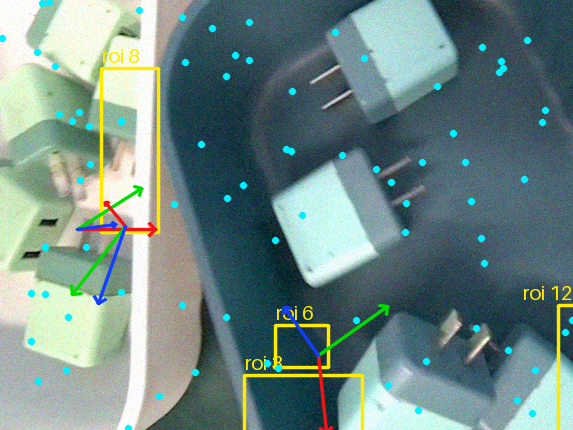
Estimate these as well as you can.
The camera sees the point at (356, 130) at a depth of 241 mm.
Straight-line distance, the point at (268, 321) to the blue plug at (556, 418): 115 mm.
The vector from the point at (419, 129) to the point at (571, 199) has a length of 72 mm.
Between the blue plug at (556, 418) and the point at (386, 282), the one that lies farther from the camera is the point at (386, 282).
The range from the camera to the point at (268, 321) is 208 mm.
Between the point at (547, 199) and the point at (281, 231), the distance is 121 mm.
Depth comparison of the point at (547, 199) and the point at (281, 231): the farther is the point at (281, 231).
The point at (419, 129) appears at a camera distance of 232 mm.
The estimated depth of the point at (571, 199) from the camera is 207 mm.
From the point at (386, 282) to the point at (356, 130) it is 68 mm.
